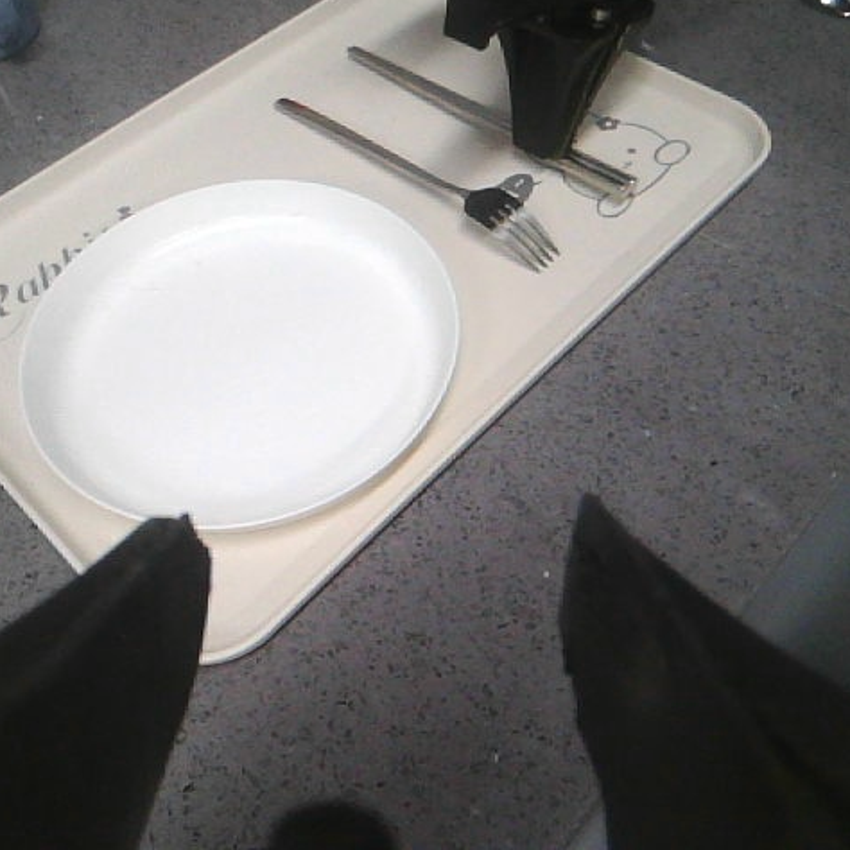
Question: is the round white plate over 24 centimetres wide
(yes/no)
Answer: No.

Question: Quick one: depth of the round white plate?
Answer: Its depth is about 38.5 centimetres.

